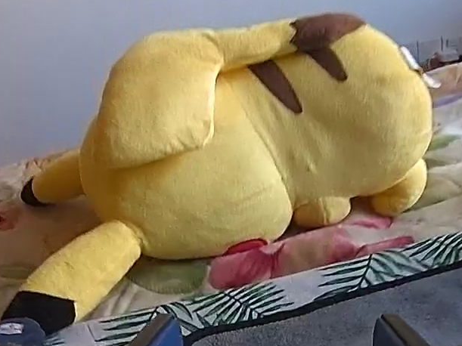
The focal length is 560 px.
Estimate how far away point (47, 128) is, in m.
1.546
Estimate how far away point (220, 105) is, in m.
0.545
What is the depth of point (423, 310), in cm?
43.0
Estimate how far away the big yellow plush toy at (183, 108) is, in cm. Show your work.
Actual size ~ 22.8 cm
Endpoints: (158, 33), (231, 246)
Size in pixels = sqrt((231 - 158)**2 + (246 - 33)**2) = 225 px
Depth = focal length * actual size / size in pixels = 560 * 22.8 / 225 = 56.7 cm
